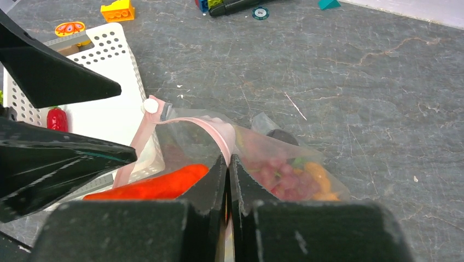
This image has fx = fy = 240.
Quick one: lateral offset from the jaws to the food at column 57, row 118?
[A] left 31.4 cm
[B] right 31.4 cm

A

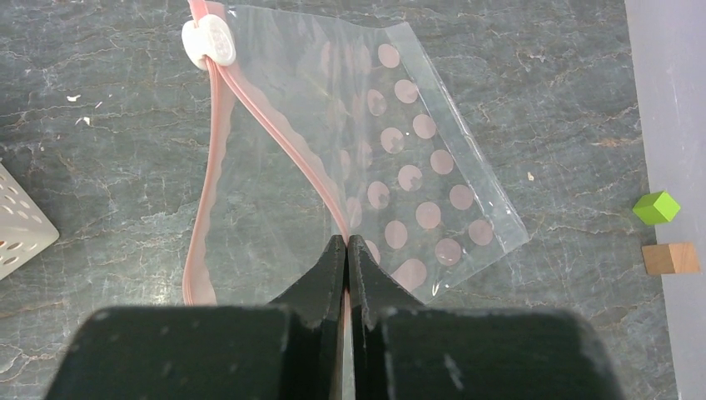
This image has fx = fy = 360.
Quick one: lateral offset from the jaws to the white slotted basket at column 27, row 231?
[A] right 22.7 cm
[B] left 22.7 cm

B

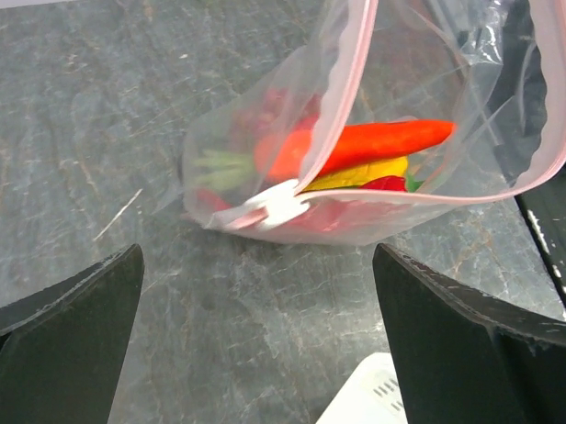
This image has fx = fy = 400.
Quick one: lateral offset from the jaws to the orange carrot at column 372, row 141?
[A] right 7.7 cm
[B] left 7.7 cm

A

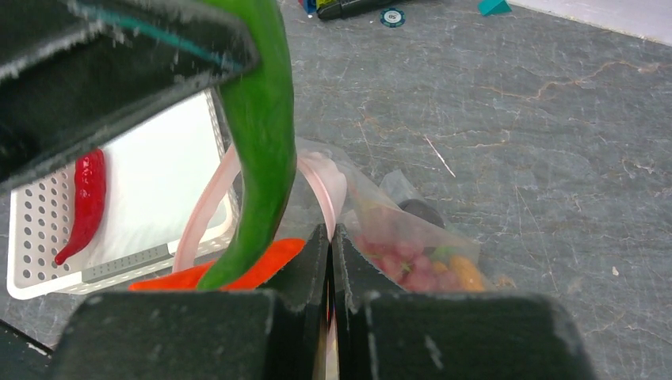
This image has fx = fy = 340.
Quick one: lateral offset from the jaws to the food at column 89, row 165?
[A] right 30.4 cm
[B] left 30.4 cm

B

